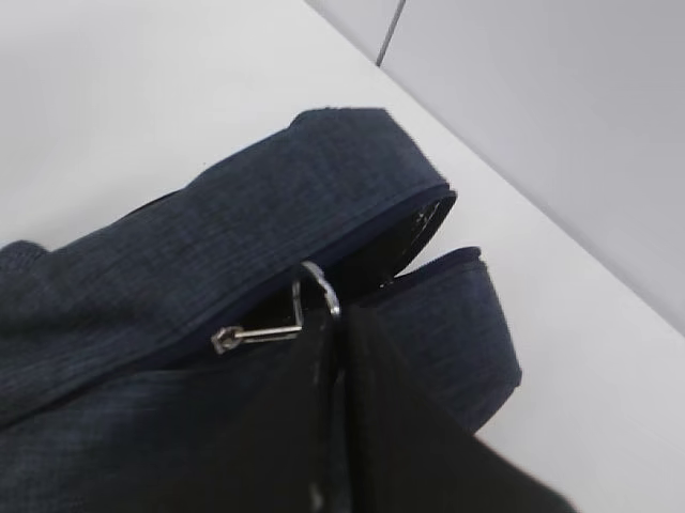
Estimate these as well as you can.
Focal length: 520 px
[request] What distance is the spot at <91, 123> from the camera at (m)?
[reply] Its depth is about 0.443 meters.
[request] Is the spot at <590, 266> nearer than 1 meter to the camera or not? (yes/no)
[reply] Yes
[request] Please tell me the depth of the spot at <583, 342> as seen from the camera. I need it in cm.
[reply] Its depth is about 42.7 centimeters.
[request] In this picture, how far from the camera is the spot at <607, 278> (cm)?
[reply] 47.6 centimeters or so.
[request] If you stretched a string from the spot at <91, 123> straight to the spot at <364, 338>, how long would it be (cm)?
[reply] Around 42.0 centimeters.
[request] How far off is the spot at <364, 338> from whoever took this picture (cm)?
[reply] The camera is 10.1 centimeters from the spot at <364, 338>.
